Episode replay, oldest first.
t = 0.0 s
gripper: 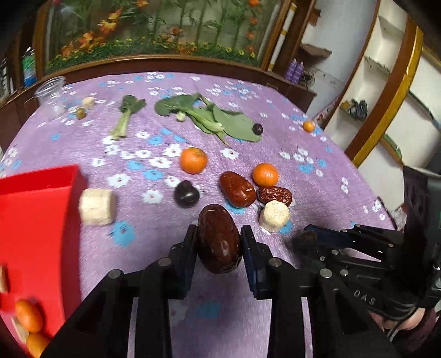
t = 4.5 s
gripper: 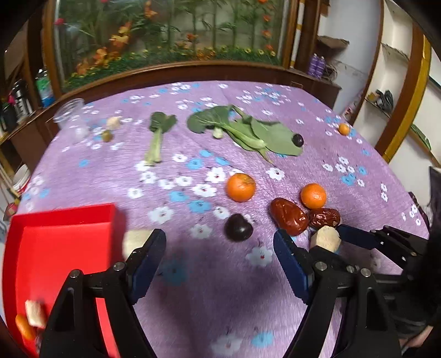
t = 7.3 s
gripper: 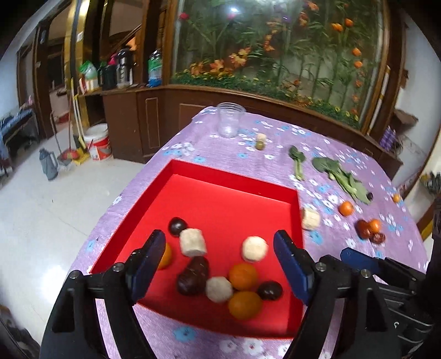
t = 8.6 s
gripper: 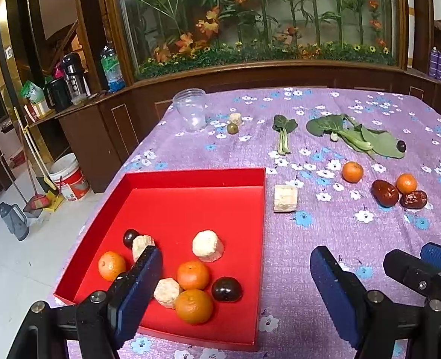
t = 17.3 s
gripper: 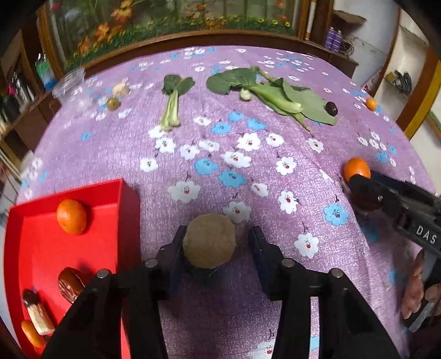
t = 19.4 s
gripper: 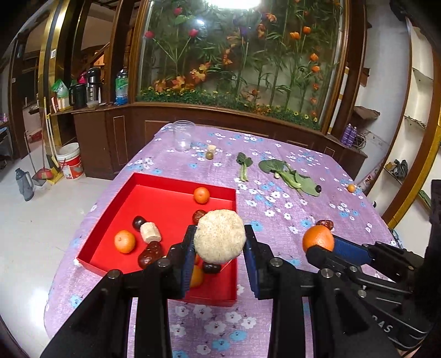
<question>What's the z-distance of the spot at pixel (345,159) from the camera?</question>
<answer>1340 millimeters</answer>
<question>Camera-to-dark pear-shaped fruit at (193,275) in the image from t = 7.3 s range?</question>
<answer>156 millimeters</answer>
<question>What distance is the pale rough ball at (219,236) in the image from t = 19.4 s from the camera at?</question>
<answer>95 millimeters</answer>
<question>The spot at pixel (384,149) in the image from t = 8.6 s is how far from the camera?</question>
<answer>360 millimeters</answer>
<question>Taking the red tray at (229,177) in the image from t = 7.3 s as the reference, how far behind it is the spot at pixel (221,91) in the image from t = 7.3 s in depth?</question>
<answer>841 millimeters</answer>
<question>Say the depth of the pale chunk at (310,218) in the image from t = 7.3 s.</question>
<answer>237 millimeters</answer>
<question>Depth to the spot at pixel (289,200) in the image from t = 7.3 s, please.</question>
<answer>287 millimeters</answer>
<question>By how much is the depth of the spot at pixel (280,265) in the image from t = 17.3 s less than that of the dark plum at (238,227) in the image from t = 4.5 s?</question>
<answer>80 millimeters</answer>
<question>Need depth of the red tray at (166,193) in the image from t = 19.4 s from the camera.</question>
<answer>359 millimeters</answer>
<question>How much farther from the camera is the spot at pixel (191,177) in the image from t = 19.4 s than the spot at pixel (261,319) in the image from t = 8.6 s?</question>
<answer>235 millimeters</answer>
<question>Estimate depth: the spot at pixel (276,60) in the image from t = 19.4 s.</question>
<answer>1081 millimeters</answer>
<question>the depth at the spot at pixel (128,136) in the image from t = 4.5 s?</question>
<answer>274 millimeters</answer>
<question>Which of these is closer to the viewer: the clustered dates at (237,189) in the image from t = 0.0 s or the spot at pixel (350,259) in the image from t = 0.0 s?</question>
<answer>The spot at pixel (350,259) in the image from t = 0.0 s</answer>
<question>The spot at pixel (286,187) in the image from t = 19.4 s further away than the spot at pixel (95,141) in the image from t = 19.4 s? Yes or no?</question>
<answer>No</answer>
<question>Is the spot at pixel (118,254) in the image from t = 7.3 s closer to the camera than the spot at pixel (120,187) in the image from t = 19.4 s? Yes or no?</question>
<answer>Yes</answer>
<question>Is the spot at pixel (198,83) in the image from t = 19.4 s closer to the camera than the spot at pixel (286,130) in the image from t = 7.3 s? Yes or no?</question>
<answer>No</answer>
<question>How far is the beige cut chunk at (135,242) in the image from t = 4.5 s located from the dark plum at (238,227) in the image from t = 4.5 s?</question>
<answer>94 millimeters</answer>
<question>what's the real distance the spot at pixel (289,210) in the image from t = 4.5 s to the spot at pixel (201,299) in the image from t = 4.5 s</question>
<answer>120 millimeters</answer>
